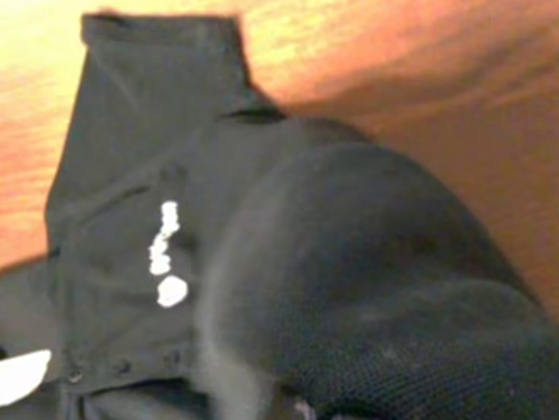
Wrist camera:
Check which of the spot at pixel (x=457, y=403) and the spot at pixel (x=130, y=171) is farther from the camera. the spot at pixel (x=130, y=171)
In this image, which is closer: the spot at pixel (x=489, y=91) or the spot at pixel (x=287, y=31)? the spot at pixel (x=489, y=91)
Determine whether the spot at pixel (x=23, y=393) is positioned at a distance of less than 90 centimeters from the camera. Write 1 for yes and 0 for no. 1
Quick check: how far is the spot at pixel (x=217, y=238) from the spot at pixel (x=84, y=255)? 13 centimeters
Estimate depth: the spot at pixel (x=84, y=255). 46 centimeters
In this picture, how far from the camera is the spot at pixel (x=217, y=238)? 40 centimeters
